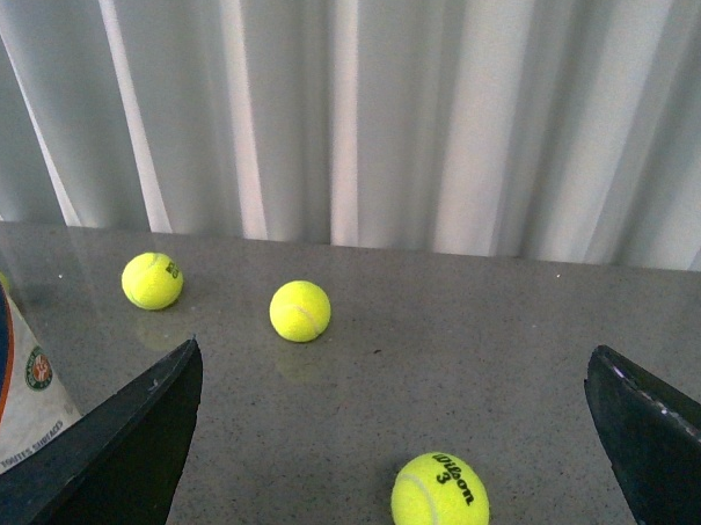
Does the ball at (437,489) appear on the right-hand side relative to the gripper? (Y/N)
Answer: Y
If the hand keeps moving straight where it points, how far until the fingertips are level with the ball at (437,489)? Report lengths in millimetres. Tell me briefly.
Answer: About 107 millimeters, forward only.
wrist view, fingers at the ball at (437,489), up or down? Answer in a sentence.
Answer: Go down.
